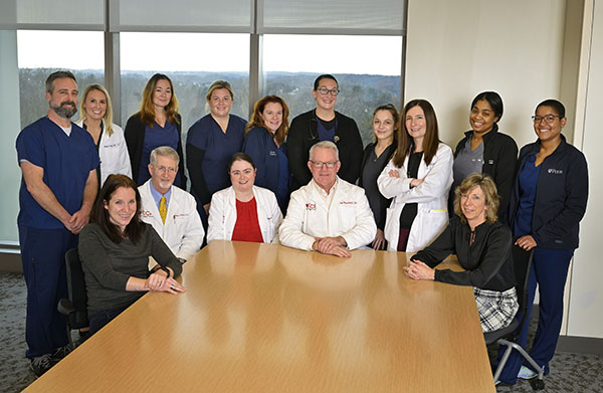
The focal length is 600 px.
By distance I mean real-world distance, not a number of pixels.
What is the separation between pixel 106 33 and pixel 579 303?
15.0 ft

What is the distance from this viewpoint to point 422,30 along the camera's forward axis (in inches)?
193

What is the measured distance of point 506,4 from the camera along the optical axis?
15.7 feet

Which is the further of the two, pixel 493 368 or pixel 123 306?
pixel 493 368

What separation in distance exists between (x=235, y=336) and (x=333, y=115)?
103 inches

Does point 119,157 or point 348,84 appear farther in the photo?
point 348,84

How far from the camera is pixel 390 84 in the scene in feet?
17.3

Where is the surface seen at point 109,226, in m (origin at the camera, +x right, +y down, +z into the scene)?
(-0.95, 0.15, 2.95)

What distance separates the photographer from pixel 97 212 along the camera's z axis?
9.73 feet

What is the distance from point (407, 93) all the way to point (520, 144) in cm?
100

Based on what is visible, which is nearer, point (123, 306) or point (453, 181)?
point (123, 306)

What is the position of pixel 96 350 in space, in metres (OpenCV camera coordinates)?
(-0.66, 0.49, 1.92)

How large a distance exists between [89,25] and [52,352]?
3.13 m

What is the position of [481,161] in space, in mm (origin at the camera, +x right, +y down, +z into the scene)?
(1171, -228, 3875)

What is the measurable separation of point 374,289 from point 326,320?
1.56ft

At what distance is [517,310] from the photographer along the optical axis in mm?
3088

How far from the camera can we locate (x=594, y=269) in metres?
4.04

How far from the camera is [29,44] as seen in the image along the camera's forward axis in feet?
18.9

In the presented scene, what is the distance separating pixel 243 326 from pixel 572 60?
134 inches

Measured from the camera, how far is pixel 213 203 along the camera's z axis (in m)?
3.83

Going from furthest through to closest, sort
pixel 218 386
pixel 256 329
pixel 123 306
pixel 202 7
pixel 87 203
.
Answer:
pixel 202 7 → pixel 87 203 → pixel 123 306 → pixel 256 329 → pixel 218 386

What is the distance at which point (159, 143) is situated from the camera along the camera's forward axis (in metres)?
4.52

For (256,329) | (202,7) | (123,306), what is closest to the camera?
(256,329)
